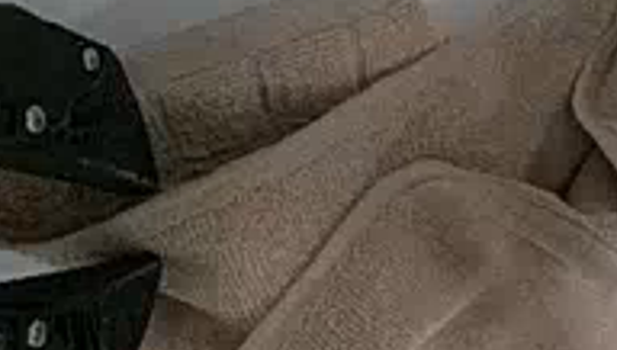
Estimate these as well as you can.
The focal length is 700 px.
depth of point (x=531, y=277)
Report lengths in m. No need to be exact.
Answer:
0.25 meters or so.
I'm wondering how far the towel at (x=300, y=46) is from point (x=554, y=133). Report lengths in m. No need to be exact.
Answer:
Estimated: 0.10 meters.
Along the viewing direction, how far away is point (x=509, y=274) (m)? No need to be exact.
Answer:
Its depth is about 0.25 meters.
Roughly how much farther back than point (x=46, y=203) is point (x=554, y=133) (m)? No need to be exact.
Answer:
I'd say 0.04 meters.
